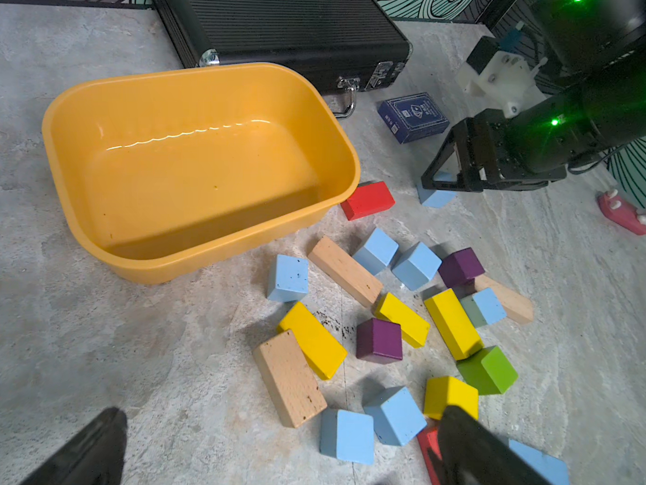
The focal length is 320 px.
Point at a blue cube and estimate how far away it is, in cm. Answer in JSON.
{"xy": [348, 428], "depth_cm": 22.9}
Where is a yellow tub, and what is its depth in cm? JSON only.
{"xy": [201, 161], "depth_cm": 32.4}
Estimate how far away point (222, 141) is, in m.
0.34
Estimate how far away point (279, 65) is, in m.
0.33
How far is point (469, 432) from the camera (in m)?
0.08
